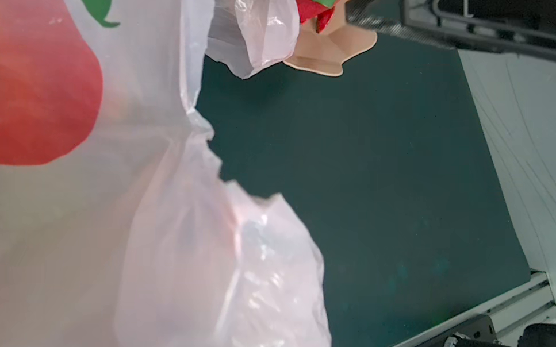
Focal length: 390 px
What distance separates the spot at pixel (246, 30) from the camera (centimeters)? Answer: It's roughly 29.9 centimeters from the lens.
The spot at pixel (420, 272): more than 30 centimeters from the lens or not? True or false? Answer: true
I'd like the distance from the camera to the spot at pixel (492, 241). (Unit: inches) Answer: The camera is 27.2 inches from the spot at pixel (492, 241).
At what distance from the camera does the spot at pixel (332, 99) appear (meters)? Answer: About 0.512 meters.
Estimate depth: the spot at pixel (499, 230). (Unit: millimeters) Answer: Depth: 712 millimeters.
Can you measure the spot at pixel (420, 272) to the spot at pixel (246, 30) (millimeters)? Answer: ~394 millimeters
